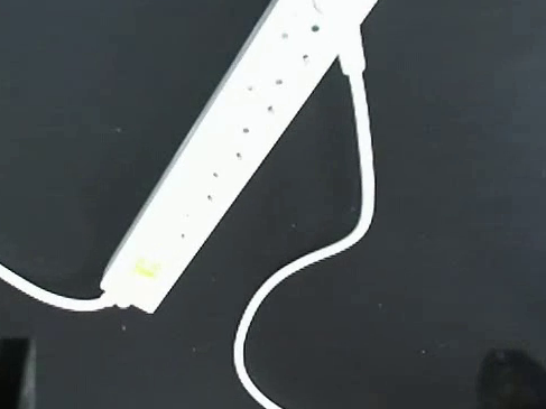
(1) From the table at 77,96, how far is the switch at 148,267? (in m) Just the number.
Solution: 0.142
(2) How far is the table at 77,96 from me, looking through this camera? (in m) Just the number.
Solution: 0.604
(3) Looking at this photo, would you say the spot at pixel 241,268 is nearer to the camera than the spot at pixel 38,3? Yes or no?
Solution: no
(4) Give me the depth of the switch at 148,267. (in m) Just the number.
Solution: 0.638
(5) What is the depth value of the spot at pixel 168,200? (in m) Just the number.
Solution: 0.611
(6) Estimate the camera's range to the spot at pixel 131,122. (in m) Just the number.
Solution: 0.613
